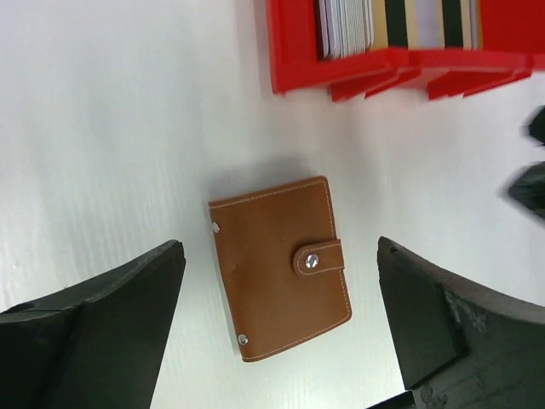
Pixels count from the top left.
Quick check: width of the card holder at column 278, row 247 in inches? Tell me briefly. I'd estimate 3.2 inches.
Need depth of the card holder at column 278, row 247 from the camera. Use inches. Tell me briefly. Looks like 8.4 inches.
